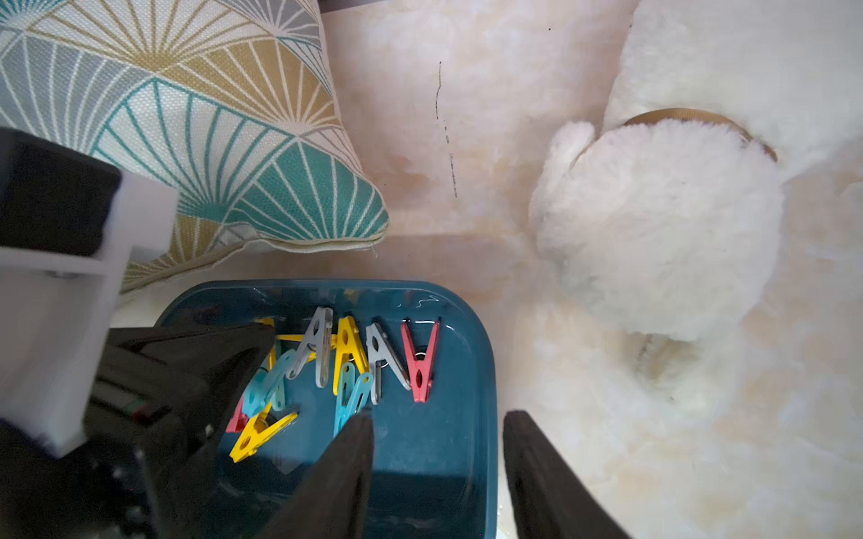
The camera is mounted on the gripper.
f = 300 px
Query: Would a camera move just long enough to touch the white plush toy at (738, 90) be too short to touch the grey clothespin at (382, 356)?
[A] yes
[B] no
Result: [A]
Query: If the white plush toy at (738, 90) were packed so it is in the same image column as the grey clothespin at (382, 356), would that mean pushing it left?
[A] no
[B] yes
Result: [B]
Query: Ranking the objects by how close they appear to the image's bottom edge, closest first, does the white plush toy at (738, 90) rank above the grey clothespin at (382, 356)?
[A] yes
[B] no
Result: [B]
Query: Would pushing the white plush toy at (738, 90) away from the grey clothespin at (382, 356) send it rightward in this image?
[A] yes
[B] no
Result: [A]
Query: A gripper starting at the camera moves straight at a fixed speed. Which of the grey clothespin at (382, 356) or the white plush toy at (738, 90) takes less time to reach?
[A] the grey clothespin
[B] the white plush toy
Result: [B]
